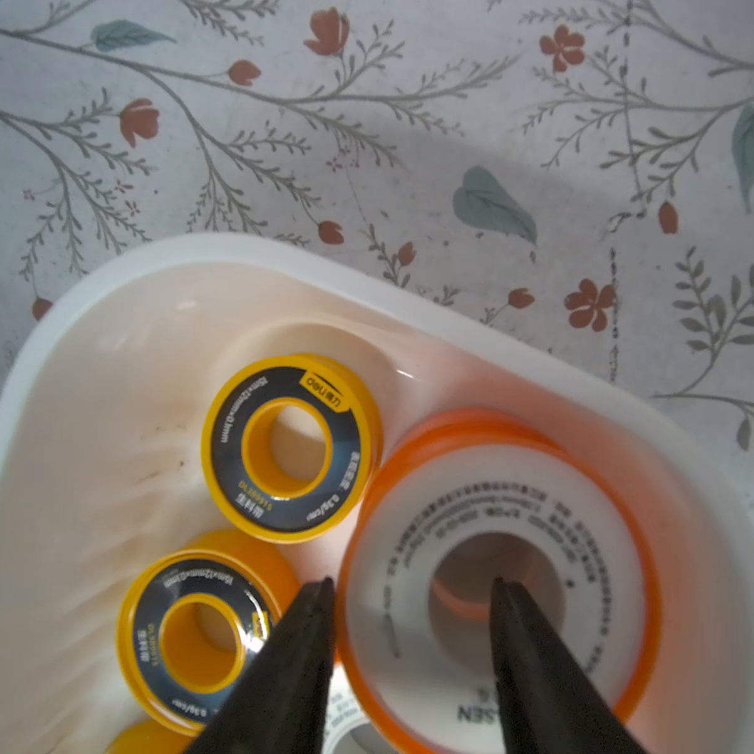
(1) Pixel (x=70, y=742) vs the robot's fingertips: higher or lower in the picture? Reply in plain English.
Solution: Pixel (x=70, y=742) is lower in the picture.
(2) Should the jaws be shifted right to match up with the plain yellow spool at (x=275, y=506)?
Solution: no
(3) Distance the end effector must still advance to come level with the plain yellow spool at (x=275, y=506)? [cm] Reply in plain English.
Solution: Along the tool axis, the plain yellow spool at (x=275, y=506) sits beyond the tool tip by 3.8 centimeters.
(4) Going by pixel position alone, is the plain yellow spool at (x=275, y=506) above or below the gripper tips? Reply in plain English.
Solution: The plain yellow spool at (x=275, y=506) appears above the gripper tips in the photo.
